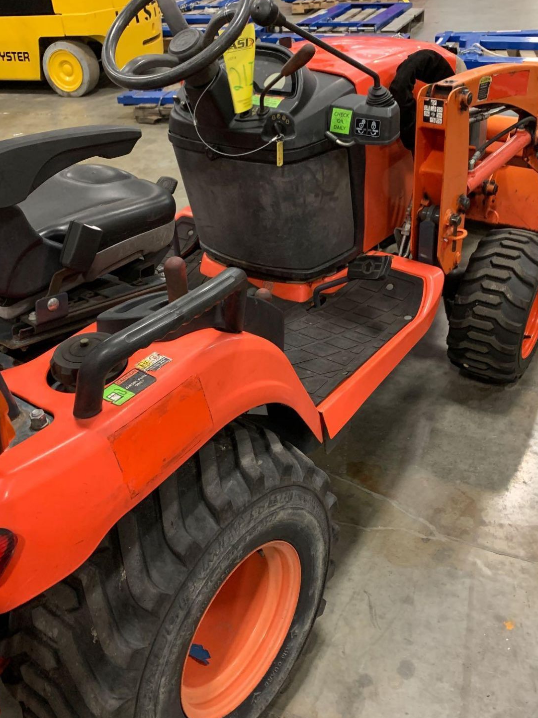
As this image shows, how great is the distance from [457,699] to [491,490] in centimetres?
75

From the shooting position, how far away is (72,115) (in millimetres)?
6069

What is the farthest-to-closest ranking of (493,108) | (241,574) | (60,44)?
(60,44), (493,108), (241,574)

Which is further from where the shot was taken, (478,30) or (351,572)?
(478,30)

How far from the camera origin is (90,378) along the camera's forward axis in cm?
115

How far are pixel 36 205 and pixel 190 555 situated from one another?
1.37 m

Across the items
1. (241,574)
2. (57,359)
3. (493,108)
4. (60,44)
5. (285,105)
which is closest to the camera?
(57,359)

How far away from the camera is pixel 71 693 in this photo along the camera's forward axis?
127 cm

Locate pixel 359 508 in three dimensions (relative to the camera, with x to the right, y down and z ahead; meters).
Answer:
(0.29, 0.49, 2.32)

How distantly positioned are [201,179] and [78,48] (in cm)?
480

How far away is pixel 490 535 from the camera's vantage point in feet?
7.25

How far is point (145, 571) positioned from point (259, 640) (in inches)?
21.6

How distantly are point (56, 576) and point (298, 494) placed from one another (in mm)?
606

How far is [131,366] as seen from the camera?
1344mm

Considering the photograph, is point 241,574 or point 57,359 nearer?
point 57,359

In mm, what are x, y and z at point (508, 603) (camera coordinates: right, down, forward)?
(671, 683, 2012)

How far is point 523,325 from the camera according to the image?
2506 millimetres

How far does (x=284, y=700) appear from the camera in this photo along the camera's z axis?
183cm

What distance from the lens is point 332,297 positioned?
257cm

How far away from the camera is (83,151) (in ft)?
6.26

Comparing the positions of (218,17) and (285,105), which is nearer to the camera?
(218,17)

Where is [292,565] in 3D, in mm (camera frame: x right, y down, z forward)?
(55, 500, 1721)

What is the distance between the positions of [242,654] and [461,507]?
94cm
